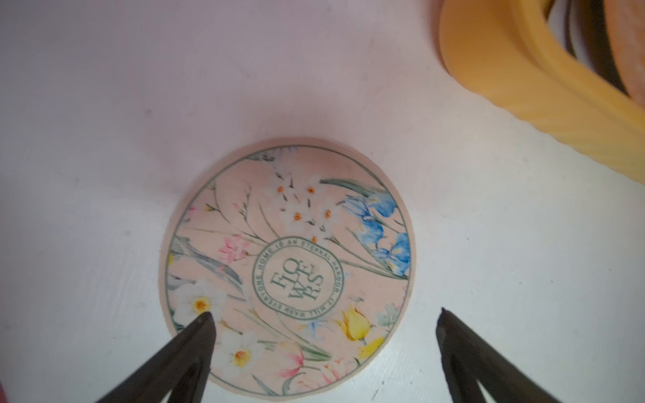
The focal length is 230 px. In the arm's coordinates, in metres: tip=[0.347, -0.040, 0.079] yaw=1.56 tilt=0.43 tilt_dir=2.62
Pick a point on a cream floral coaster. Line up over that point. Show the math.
Cream floral coaster: pixel (286, 265)
Going straight down, the gripper lands at: (302, 267)
Gap right in the picture ≈ -0.011 m
Gap up in the picture ≈ 0.002 m
Picture right, in the arm's axes = (cos(yaw), sin(yaw)) = (cos(1.56), sin(1.56)) = (0.011, 1.000)
Picture up, in the arm's axes = (-sin(yaw), cos(yaw)) = (-1.000, 0.011)
Move = gap right × picture right + gap up × picture up = -0.011 × (0.011, 1.000) + 0.002 × (-1.000, 0.011) = (-0.002, -0.011) m
New position = tip + move = (0.347, -0.040) + (-0.002, -0.011) = (0.345, -0.051) m
Length of the move = √((-0.002)² + (-0.011)²) = 0.011 m
Lined up already (within 0.02 m)? 0.011 < 0.02, so yes
